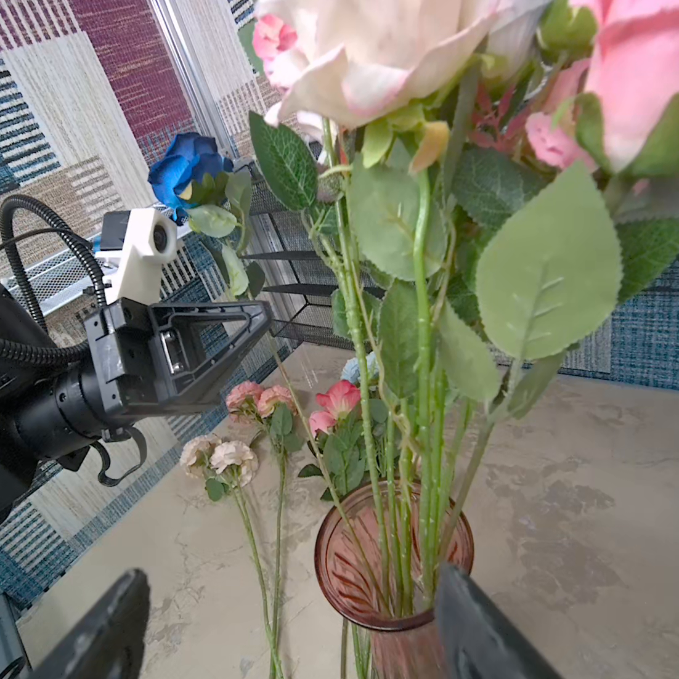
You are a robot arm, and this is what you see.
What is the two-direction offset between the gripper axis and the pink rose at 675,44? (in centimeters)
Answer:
The alignment correction needed for the pink rose at 675,44 in the gripper's frame is 9.7 centimeters to the right and 10.8 centimeters up.
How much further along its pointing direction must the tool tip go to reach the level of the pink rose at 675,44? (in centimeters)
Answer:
About 6.6 centimeters along the axis.
